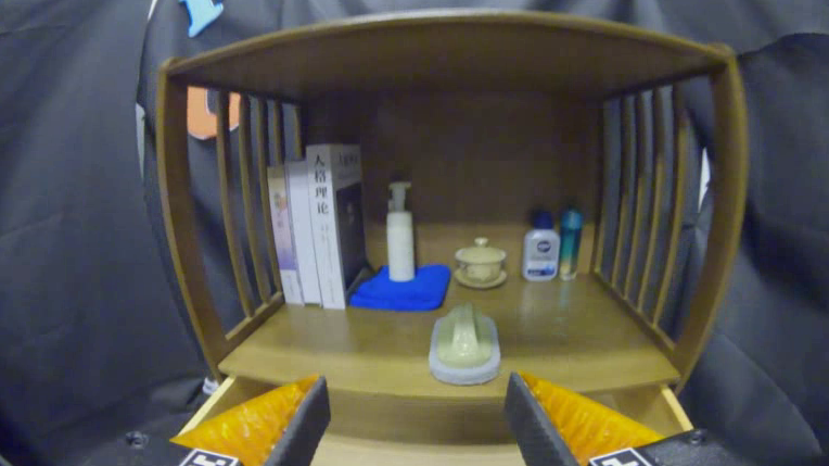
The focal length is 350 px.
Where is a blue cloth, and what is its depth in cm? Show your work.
Position in the image: (419, 294)
Opposite edges: (359, 287), (447, 287)
Apparent span = 447 - 359 = 88 px
True span ≈ 13.8 cm
Depth = focal length × true span / apparent span = 350 × 13.8 / 88 = 54.9 cm
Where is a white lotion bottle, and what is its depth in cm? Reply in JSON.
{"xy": [399, 218], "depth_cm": 57.7}
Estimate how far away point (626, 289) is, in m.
0.45
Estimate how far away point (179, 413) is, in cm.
92.7
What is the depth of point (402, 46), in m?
0.29
